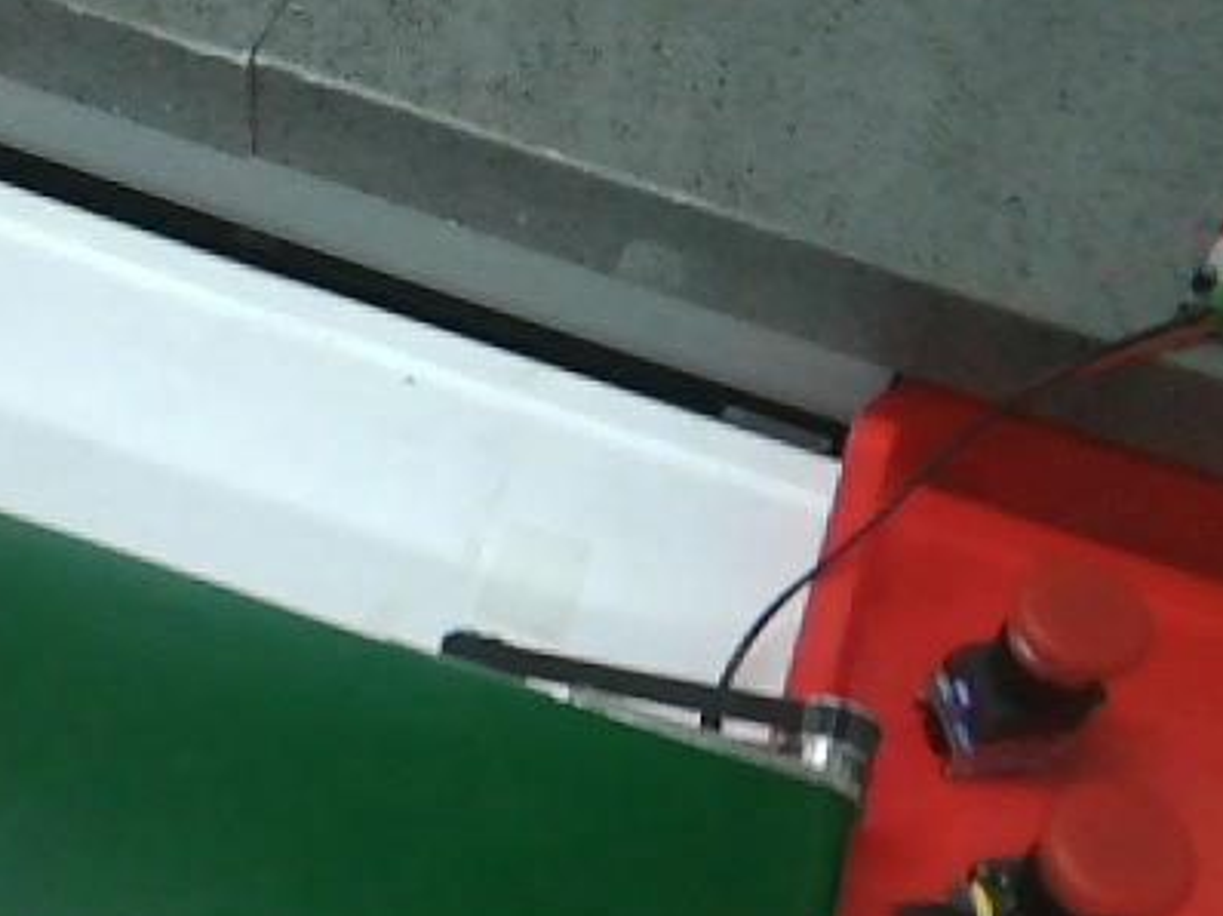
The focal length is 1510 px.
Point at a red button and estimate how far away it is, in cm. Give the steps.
Position in the image: (1113, 852)
Opposite edges: (1037, 851), (1193, 851)
Span in pixels = 1193 − 1037 = 156 px
Real span ≈ 3.6 cm
Distance = focal length × real span / span in pixels = 1510 × 3.6 / 156 = 34.8 cm
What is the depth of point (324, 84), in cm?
45.2
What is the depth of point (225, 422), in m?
0.500
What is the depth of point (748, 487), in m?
0.510
